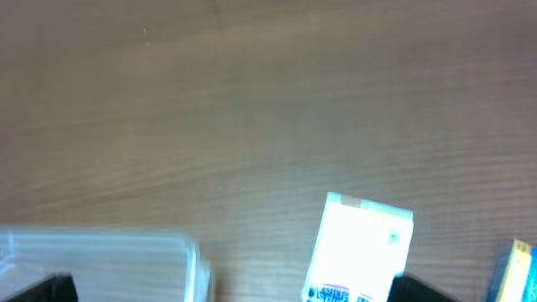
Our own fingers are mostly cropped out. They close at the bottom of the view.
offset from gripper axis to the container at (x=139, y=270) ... left by 4.1 in, down by 7.6 in
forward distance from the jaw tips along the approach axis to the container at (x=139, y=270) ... 9.0 in
